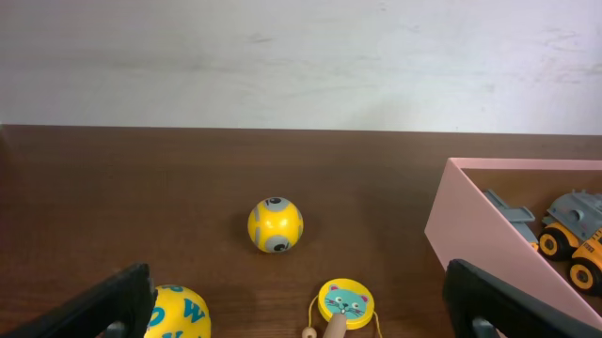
If the wrist rolled 180 degrees so the camera is upside down, would the lettered yellow ball seen at (181,320) show up to the right or left of the truck seen at (571,234)? Return JSON.
=> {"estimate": "right"}
To bring the lettered yellow ball seen at (181,320) horizontally closer to the truck seen at (571,234), is moving it rightward in the image the wrong way? Return JSON.
=> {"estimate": "no"}
Calling sorted(objects, key=lambda o: o.y) on pixel coordinates with y pointing down, which is first, the lettered yellow ball seen at (181,320) or the truck seen at (571,234)? Return JSON.
=> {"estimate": "the truck"}
Scanning the photo from top to bottom, do you reach the lettered yellow ball seen at (181,320) before the truck seen at (571,234)? Return JSON.
=> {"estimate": "no"}
Is it false that the lettered yellow ball seen at (181,320) is closer to the camera than the truck seen at (571,234)? Return JSON.
=> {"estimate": "no"}
